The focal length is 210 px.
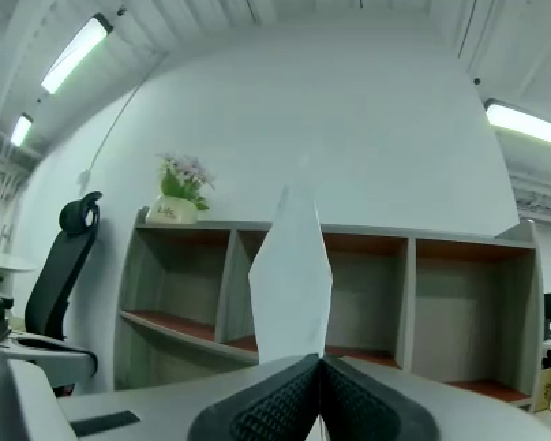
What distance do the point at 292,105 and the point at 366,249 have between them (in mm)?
577

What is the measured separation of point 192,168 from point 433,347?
67.9cm

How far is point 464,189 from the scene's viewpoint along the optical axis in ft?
1.288

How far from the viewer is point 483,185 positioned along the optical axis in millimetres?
377

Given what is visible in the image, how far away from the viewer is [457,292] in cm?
30.7

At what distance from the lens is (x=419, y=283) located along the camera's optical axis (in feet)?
1.139

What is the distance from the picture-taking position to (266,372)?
80 mm

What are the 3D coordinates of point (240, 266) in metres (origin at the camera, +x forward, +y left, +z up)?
(0.399, 0.069, -0.089)

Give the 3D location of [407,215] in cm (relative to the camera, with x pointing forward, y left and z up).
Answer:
(42.0, -30.5, 2.0)

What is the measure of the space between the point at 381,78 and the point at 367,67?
98 millimetres

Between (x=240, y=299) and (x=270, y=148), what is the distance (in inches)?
17.81

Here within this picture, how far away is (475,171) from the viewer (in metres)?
0.398

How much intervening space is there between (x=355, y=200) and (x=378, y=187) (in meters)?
0.069

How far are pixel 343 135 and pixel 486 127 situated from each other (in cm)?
49.5

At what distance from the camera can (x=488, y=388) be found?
173 millimetres

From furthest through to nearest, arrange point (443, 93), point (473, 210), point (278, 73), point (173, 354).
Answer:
point (278, 73) → point (443, 93) → point (173, 354) → point (473, 210)

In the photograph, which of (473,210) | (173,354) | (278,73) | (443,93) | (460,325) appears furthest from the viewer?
(278,73)

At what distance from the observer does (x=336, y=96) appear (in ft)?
2.155

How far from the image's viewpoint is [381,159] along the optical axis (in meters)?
0.502

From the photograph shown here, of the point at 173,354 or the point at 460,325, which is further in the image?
the point at 173,354

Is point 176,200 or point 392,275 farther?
point 176,200

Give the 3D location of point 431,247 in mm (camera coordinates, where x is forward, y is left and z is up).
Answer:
(282, -263, -41)

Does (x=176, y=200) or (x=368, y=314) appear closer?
(x=368, y=314)
